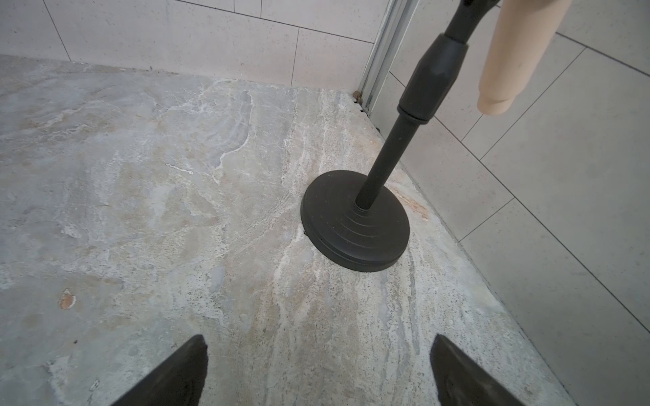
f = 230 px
Determine whether the black round-based stand seen at (337, 225) is positioned to the right of the gripper in the frame. Answer in JSON.
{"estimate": true}
fingertips to the black round-based stand seen at (337, 225), forward component along the gripper's pointing direction only? Use centimetres. A rough figure will do. Answer in JSON.
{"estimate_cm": 13}
